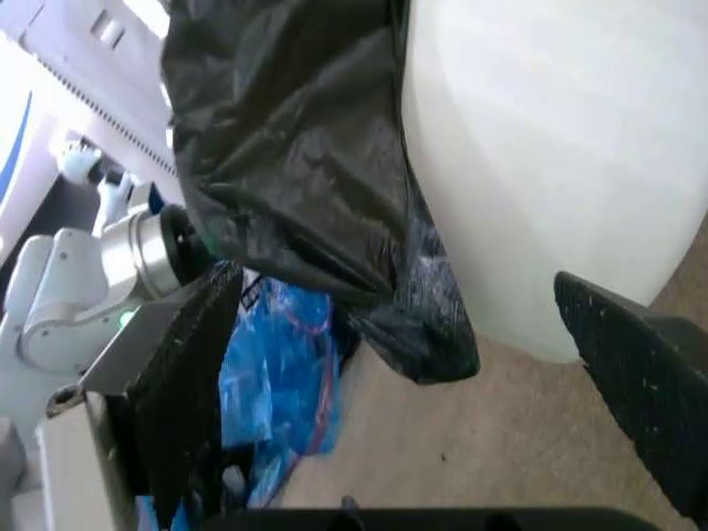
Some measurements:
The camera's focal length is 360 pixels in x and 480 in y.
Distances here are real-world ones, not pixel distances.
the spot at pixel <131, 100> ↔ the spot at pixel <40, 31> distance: 27.3 cm.
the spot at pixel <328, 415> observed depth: 74.9 cm.
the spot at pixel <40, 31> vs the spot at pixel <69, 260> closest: The spot at pixel <69, 260>.
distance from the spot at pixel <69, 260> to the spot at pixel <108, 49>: 114.9 cm.
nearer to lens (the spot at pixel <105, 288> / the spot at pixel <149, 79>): The spot at pixel <105, 288>.
